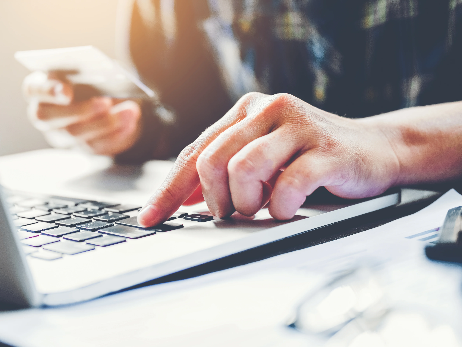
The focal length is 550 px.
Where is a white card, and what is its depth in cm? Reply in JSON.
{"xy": [86, 70], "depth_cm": 31.4}
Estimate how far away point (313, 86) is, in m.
0.36
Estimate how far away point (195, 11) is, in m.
0.47
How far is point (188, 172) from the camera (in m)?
0.18
